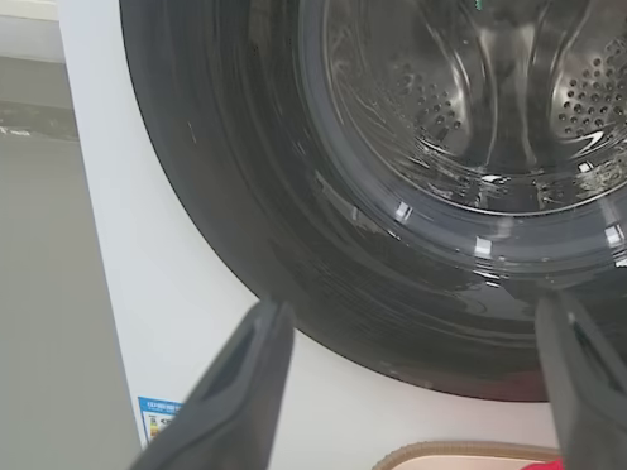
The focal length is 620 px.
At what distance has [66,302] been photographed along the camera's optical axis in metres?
0.81

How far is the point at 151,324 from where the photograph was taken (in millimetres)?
538

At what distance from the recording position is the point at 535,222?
43.7 cm

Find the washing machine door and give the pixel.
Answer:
(211, 91)

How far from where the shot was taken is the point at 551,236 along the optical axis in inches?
17.14

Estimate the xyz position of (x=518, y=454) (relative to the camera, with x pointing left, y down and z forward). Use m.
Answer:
(-0.179, 0.193, 0.514)

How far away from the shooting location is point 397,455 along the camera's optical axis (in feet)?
1.66

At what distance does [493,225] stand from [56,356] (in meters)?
0.53

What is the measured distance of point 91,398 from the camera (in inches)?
27.28

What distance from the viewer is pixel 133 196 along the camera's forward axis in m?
0.48

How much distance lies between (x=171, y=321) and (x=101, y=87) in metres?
0.20

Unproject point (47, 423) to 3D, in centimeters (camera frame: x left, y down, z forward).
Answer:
(26.6, 19.3, 66.3)

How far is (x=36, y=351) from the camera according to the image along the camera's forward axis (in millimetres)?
743
